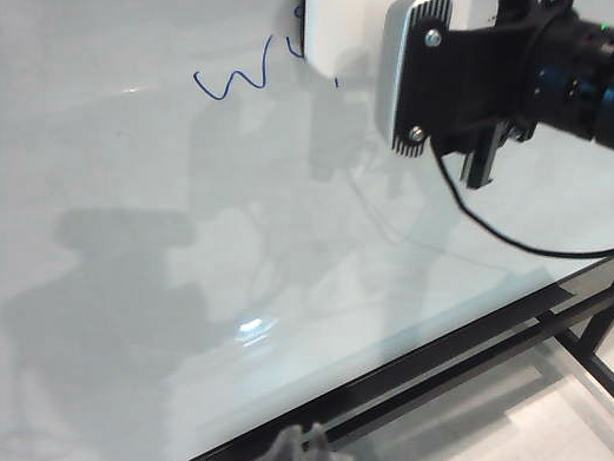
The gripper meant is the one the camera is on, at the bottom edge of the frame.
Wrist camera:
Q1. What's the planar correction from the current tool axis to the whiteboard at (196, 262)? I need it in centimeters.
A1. In the gripper's own frame, pointing the fingers straight at the whiteboard at (196, 262) calls for a shift of 12.0 cm to the left and 14.4 cm down.

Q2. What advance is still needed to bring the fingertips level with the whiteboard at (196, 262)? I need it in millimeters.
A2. In the pointing direction, the distance still to close between the jaws and the whiteboard at (196, 262) is 293 mm.

